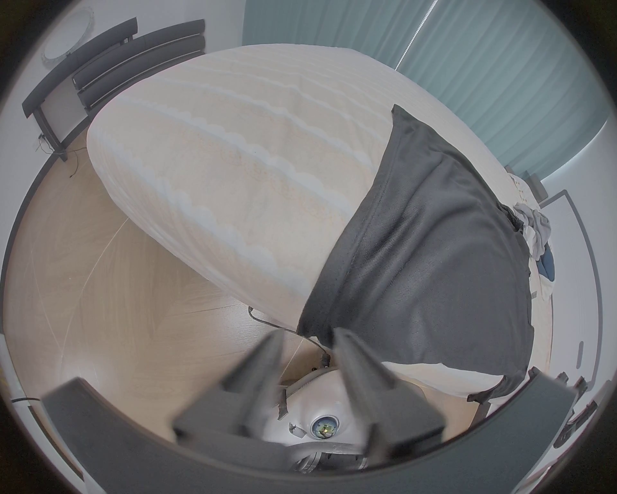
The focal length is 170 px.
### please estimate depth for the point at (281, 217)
~12.1 cm.

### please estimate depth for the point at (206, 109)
~14.1 cm.

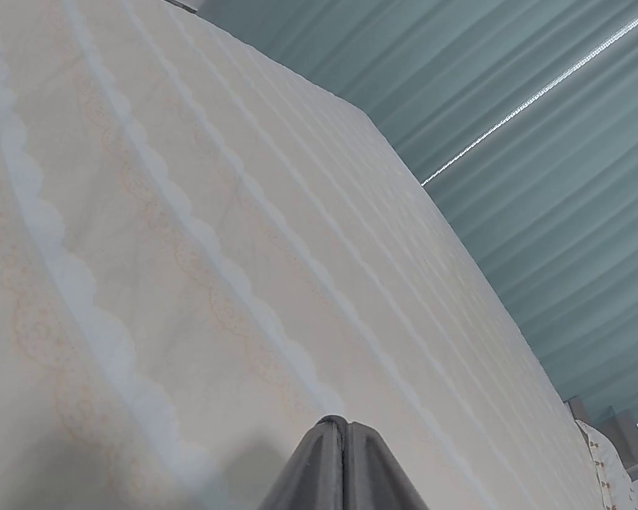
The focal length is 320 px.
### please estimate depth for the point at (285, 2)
~137.9 cm.

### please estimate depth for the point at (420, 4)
~113.5 cm.

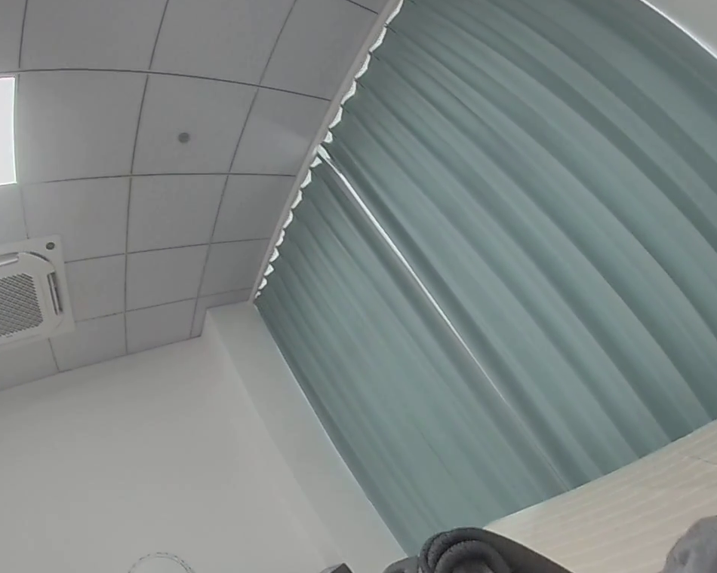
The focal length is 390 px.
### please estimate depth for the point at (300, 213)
~297.1 cm.

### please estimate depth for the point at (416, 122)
~206.5 cm.

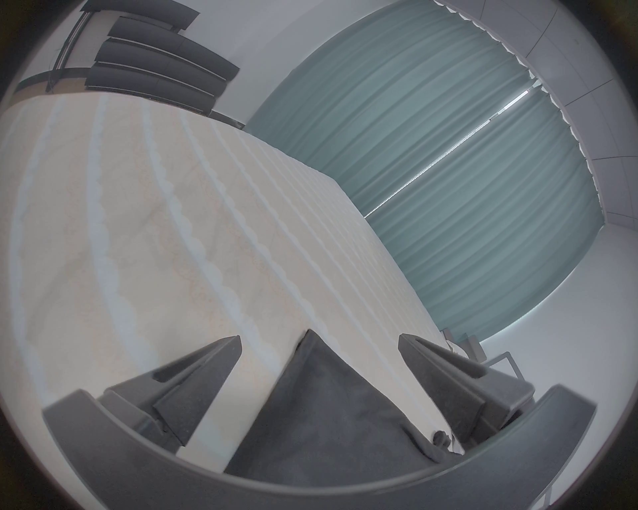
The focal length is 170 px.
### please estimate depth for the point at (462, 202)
~105.5 cm.

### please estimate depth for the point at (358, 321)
~27.5 cm.

